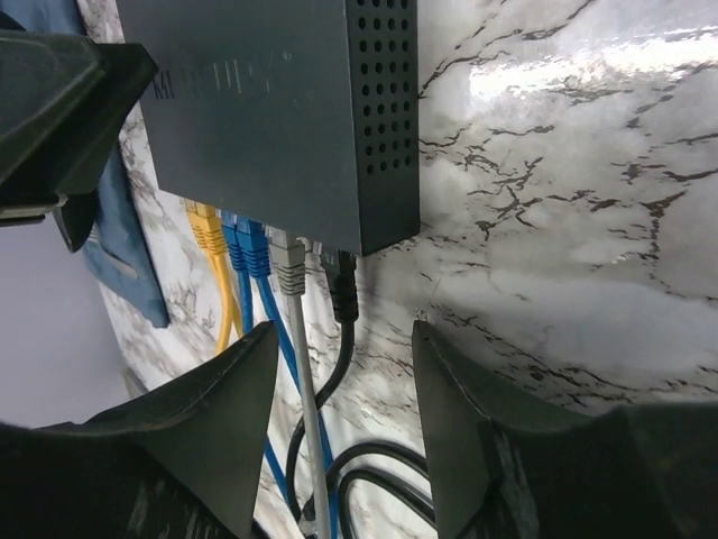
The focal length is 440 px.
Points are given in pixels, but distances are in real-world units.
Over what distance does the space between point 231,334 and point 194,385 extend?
0.201m

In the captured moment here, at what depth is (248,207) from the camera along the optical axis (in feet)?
0.536

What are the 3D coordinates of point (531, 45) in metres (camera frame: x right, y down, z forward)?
(0.038, -0.050, 0.097)

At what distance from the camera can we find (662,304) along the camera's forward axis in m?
0.094

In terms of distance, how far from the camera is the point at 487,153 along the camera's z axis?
0.113m

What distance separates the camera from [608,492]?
37mm

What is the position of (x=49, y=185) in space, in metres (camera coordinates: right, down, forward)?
(-0.133, -0.037, 0.185)

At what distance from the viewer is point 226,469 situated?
91 millimetres

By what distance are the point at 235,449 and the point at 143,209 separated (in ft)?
1.011

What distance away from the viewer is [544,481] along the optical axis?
4.9 centimetres

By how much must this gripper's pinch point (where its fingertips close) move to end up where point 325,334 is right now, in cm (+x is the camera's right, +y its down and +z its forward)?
(-1.0, 0.9, 5.2)

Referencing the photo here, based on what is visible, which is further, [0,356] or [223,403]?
[0,356]

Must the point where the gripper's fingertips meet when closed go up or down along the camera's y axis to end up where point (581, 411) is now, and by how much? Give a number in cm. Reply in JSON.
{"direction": "down", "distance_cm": 1.7}

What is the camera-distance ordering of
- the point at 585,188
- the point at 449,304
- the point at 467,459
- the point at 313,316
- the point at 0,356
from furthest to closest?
the point at 0,356 > the point at 313,316 > the point at 449,304 > the point at 585,188 > the point at 467,459

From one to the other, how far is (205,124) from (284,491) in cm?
22.2

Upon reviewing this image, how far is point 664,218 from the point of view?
0.088 m

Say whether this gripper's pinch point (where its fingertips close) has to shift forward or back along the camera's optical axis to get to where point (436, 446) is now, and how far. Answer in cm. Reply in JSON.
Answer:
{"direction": "back", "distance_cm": 4.7}

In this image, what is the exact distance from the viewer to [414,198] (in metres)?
0.132

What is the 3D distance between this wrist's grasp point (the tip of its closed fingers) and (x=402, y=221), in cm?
4.3

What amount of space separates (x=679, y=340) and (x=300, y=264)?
124 mm

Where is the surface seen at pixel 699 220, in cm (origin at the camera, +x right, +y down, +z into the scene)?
(6.5, -1.0, 8.4)

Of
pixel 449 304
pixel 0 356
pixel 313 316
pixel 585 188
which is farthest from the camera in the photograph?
pixel 0 356

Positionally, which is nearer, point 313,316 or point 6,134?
point 6,134

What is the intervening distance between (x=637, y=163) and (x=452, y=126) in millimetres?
47

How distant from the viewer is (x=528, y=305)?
11.8 centimetres

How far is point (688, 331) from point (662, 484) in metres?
0.077

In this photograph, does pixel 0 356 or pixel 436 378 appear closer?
pixel 436 378
